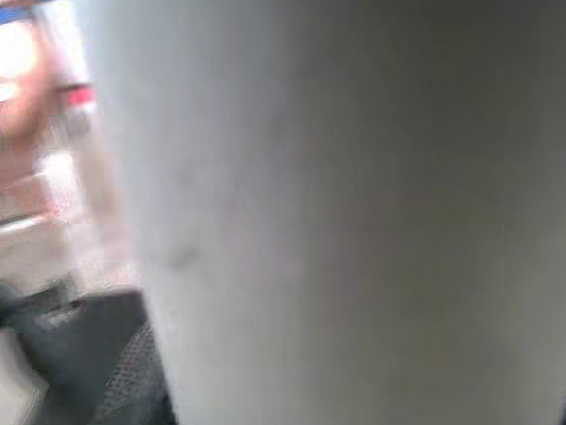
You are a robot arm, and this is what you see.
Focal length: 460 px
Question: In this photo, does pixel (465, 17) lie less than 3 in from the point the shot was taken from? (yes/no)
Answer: yes

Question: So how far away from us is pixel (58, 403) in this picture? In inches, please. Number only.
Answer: 8.9

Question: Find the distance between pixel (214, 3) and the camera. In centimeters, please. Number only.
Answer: 3.8

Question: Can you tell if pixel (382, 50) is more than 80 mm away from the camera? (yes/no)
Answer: no

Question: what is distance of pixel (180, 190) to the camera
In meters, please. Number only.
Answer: 0.048

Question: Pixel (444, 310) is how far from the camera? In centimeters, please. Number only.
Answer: 4.6

